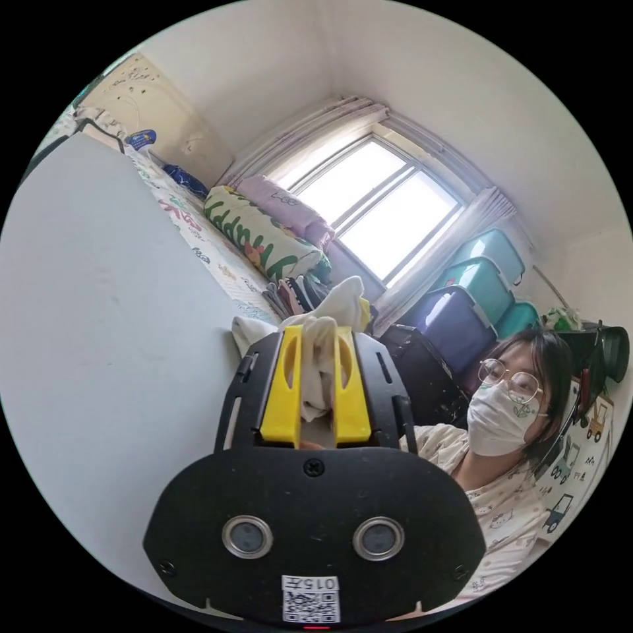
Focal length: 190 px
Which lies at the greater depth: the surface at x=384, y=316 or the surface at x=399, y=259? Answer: surface at x=399, y=259
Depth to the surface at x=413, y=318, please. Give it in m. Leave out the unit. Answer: 1.38
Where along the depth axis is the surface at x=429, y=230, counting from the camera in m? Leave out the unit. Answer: 1.92
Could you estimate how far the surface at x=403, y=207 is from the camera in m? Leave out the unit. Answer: 1.94
